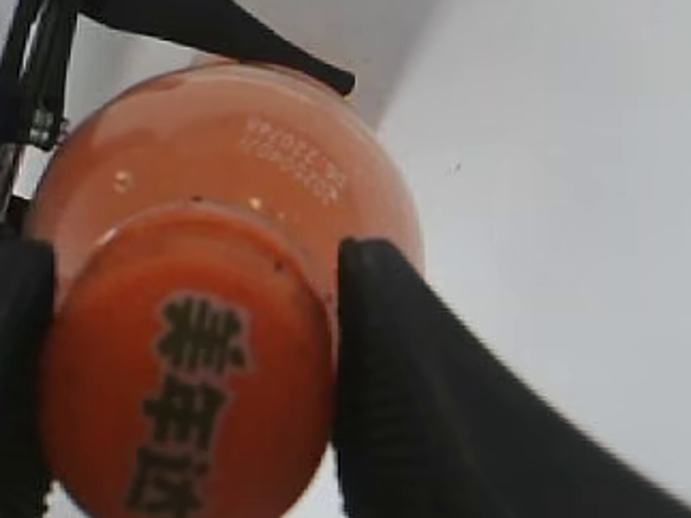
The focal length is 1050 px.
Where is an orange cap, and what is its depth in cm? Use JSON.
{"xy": [189, 352], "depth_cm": 10.0}
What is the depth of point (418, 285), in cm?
10.5
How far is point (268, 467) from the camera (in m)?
0.10
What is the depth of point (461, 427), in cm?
8.1
